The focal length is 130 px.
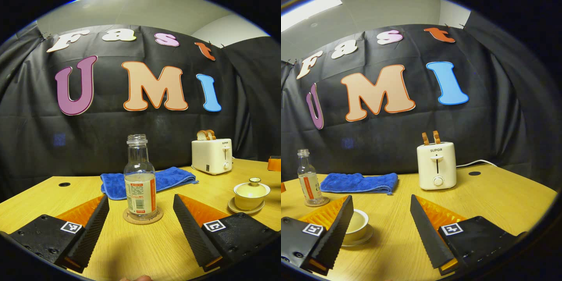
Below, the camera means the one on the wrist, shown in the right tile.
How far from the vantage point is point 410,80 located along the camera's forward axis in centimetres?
61.6

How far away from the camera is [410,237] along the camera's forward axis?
0.545 ft

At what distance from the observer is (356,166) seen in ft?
2.112

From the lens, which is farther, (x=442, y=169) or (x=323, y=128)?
(x=323, y=128)

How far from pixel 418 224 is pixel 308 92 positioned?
1058mm

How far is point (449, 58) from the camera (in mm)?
612

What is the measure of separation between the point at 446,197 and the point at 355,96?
0.705m

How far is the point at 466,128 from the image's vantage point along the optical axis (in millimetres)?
615

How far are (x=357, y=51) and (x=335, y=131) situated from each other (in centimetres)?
69.0

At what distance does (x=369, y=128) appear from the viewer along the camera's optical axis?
0.625 m

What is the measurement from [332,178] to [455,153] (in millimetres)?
624

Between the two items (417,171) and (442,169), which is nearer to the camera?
(442,169)

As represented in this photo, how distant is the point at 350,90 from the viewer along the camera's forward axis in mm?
597

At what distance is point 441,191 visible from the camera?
0.392 metres

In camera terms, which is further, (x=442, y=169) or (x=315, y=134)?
(x=315, y=134)

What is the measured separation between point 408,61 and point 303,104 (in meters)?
0.815

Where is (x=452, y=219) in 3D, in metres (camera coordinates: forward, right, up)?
(0.088, 0.033, -0.076)

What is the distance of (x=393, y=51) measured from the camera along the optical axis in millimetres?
616

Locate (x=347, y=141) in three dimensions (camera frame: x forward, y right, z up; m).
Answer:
(0.621, -0.416, -0.005)

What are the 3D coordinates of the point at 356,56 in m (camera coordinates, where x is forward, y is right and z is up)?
(0.608, -0.387, 0.682)

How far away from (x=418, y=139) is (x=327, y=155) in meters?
0.574
